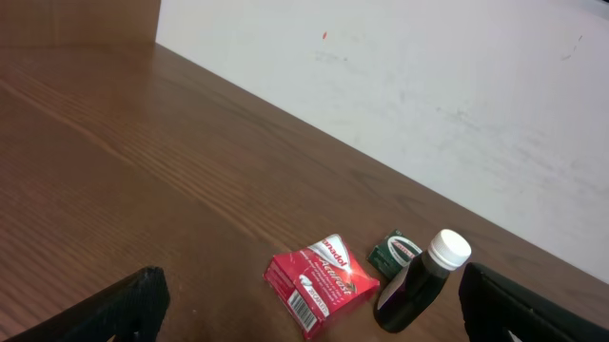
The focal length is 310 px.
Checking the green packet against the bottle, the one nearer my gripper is the bottle.
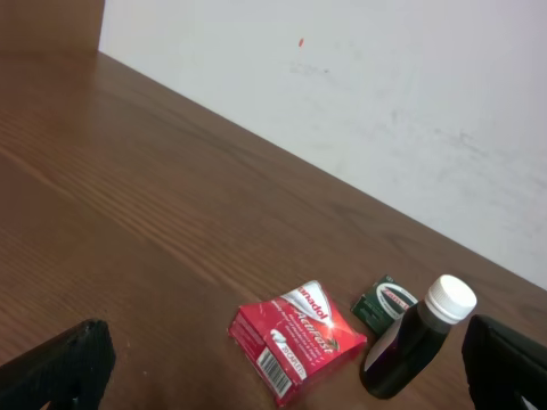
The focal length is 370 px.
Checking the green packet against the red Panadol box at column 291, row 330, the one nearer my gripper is the red Panadol box.
